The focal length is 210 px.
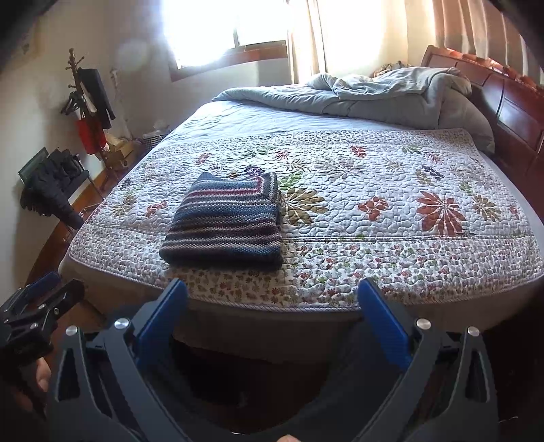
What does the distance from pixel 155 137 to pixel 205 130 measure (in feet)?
4.753

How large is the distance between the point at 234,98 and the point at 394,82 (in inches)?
48.56

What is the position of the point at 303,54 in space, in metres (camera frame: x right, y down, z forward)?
(0.292, -1.616, 1.502)

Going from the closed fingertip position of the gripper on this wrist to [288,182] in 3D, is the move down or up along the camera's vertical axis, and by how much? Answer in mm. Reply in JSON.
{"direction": "up", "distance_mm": 155}

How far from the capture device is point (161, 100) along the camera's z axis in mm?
1985

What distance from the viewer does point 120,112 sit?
1923 millimetres

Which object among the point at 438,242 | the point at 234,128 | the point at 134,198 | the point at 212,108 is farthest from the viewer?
the point at 212,108

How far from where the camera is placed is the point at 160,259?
46.0 centimetres

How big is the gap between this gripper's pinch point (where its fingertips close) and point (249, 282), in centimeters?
28.4

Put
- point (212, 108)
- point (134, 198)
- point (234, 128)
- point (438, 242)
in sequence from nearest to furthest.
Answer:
point (438, 242) → point (134, 198) → point (234, 128) → point (212, 108)

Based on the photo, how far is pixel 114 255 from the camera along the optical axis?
0.481m

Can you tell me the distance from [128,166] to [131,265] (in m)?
2.308

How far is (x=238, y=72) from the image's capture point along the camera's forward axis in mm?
1810

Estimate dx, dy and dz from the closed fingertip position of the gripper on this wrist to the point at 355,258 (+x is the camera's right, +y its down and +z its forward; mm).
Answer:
(170, 40, 280)

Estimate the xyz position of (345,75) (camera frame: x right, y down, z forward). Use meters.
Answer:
(0.751, -1.520, 1.667)

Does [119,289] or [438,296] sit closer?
[438,296]

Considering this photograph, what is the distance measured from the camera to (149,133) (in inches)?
82.93

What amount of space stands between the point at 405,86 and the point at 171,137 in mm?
1427

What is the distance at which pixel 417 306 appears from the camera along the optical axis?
32.0cm

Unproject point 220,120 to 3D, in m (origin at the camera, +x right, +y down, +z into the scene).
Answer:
(-0.339, -0.652, 1.190)

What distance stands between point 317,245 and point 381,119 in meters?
0.907

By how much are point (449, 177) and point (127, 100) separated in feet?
10.730

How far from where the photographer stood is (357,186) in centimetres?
56.9

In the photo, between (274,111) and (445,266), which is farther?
(274,111)

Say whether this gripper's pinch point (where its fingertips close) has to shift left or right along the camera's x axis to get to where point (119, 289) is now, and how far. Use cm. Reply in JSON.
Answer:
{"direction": "left", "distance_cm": 41.9}

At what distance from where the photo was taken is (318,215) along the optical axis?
19.83 inches

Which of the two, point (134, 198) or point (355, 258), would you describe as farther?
point (134, 198)
